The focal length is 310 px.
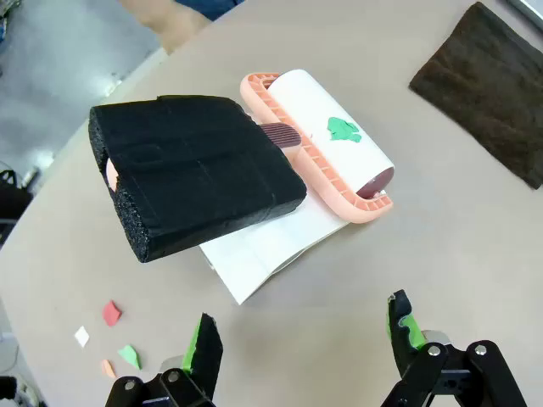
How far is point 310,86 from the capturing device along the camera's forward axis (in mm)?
210

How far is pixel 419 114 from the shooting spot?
26.5 cm

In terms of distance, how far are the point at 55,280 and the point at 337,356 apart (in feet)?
0.864

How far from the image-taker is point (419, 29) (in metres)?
0.288

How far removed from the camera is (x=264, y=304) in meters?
0.237

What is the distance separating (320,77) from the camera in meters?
0.277

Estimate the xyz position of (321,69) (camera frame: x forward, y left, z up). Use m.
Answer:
(0.279, -0.056, 0.138)

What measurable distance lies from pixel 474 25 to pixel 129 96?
1.223ft

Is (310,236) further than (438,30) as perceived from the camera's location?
No

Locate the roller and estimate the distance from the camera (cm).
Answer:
(331, 140), 19.5 cm

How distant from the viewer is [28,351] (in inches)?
8.99

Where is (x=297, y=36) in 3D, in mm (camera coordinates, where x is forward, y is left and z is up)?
(290, -34, 184)

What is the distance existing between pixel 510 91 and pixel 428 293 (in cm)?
20.6

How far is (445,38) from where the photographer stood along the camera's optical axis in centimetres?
28.4

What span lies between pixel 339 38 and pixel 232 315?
0.961 ft

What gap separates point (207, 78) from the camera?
284 mm

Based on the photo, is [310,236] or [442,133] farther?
[442,133]
